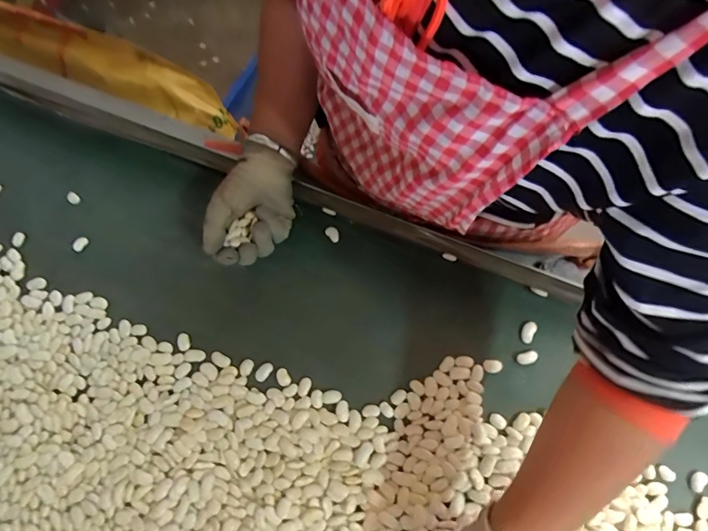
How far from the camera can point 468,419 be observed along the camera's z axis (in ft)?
1.50

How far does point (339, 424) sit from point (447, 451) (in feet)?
0.39

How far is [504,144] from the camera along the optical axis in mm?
246

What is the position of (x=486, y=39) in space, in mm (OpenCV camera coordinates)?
(69, -118, 221)

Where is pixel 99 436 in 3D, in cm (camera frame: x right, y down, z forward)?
(-27.4, 18.4, 46.2)

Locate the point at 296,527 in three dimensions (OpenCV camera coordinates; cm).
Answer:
(-5.8, 26.6, 43.4)

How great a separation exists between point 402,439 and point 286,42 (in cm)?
43.9

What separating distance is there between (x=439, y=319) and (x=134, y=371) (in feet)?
1.19

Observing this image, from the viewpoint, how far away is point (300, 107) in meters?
0.46

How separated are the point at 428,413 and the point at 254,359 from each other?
8.01 inches

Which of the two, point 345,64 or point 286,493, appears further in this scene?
point 286,493

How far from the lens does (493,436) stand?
1.487 ft

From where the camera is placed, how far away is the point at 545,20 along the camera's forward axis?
0.649 feet

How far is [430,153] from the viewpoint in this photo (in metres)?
0.29

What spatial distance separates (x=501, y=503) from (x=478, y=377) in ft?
0.46

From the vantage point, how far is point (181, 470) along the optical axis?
449 millimetres

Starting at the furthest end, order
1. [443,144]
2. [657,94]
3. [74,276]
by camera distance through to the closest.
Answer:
1. [74,276]
2. [443,144]
3. [657,94]

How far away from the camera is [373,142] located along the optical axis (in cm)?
37.0

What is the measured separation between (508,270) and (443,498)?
0.836ft

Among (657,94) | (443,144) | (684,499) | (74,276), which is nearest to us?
(657,94)

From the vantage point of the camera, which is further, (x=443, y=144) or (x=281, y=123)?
(x=281, y=123)

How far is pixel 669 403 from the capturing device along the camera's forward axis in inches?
10.88
